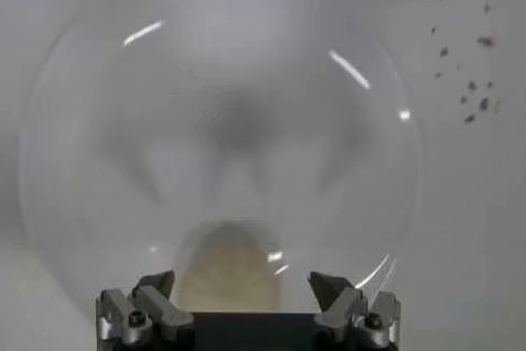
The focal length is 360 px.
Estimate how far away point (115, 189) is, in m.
0.299
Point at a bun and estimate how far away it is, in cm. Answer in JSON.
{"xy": [220, 265], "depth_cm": 30.8}
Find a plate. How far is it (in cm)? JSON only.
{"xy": [92, 156], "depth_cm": 29.3}
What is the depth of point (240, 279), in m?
0.310
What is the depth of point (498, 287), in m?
0.331
